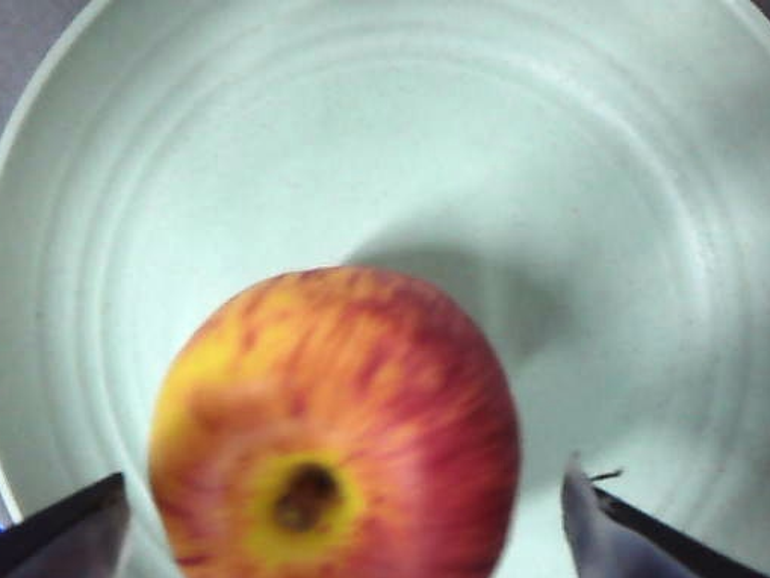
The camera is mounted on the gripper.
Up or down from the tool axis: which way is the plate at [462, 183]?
Up.
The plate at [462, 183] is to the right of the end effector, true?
yes
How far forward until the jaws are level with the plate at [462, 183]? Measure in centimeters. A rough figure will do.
5 centimeters.
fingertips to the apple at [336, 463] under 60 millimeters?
yes
